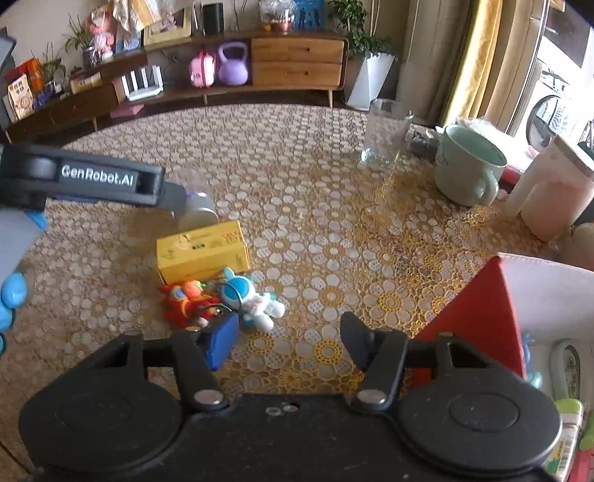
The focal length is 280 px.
Checking the surface at column 285, row 181 against the toys near column 244, row 291, the farther from the camera turns out to be the surface at column 285, row 181.
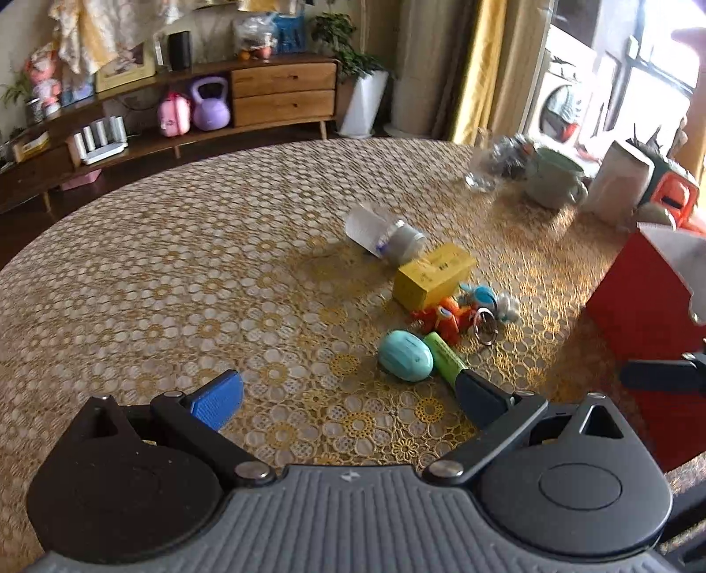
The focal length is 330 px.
Checking the surface at column 486, row 264 against the surface at column 256, row 19, the farther from the camera turns out to be the surface at column 256, row 19.
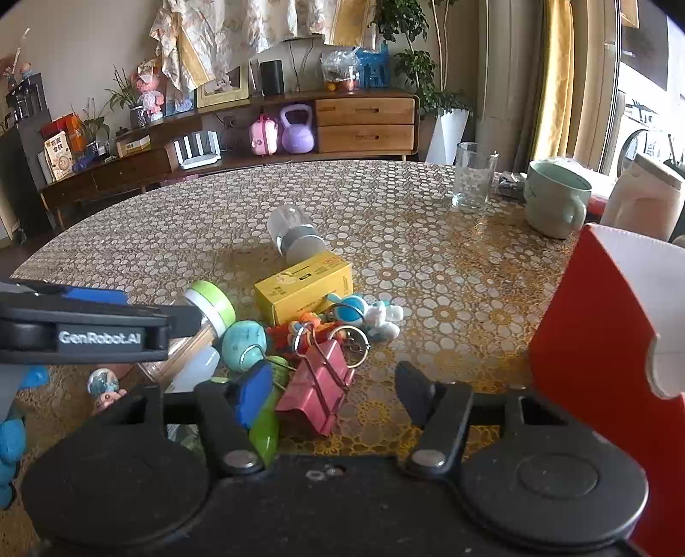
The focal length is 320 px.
Checking the pink clip near column 317, row 385 against the surface at column 147, row 57, the farther from the camera turns out to be the surface at column 147, row 57.
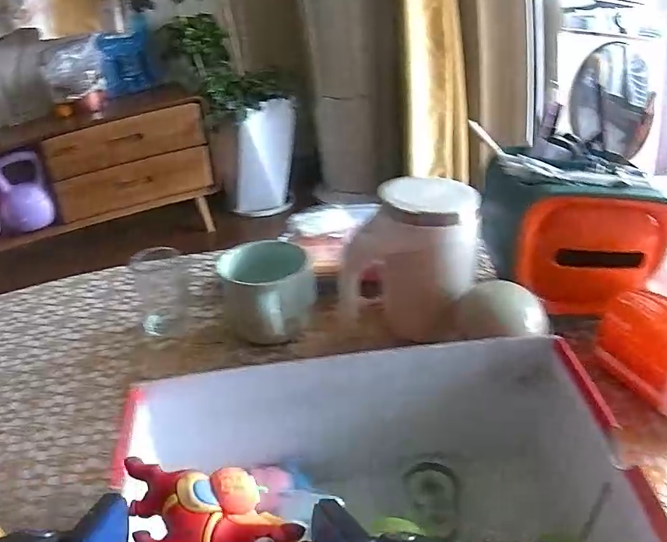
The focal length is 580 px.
Checking the surface at column 341, row 244 against the surface at column 28, row 258, the farther from the camera turns out to be the surface at column 28, row 258.
